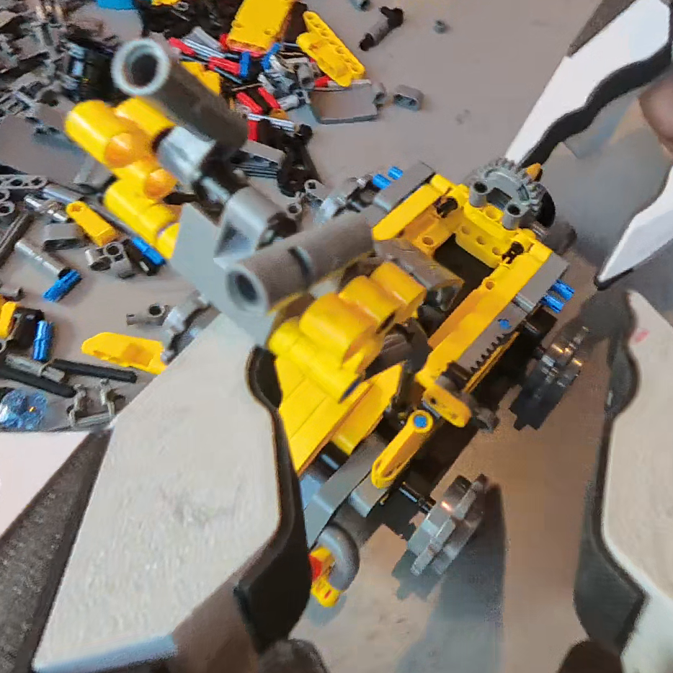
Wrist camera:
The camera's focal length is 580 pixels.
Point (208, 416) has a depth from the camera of 4 inches.
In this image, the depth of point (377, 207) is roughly 9 inches.
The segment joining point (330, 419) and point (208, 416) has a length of 4 inches.
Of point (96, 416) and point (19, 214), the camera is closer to point (96, 416).
